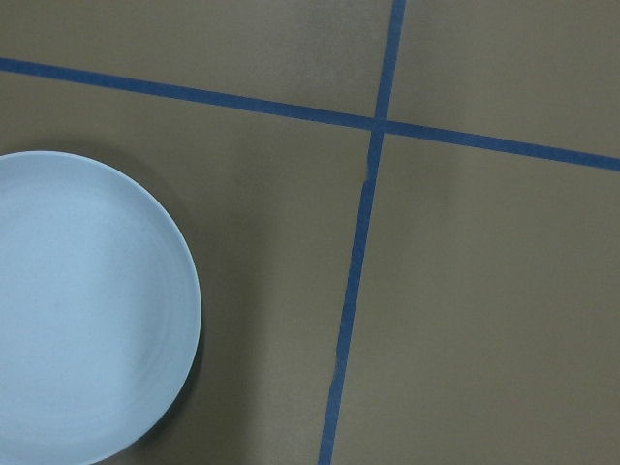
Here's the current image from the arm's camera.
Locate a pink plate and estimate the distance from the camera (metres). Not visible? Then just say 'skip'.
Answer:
skip
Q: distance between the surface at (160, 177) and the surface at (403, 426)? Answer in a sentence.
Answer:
They're about 0.271 metres apart.
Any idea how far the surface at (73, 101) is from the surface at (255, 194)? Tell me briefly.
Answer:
Straight line: 0.157 metres.
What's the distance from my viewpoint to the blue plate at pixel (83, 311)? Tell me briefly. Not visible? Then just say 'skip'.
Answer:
0.342 metres or so.
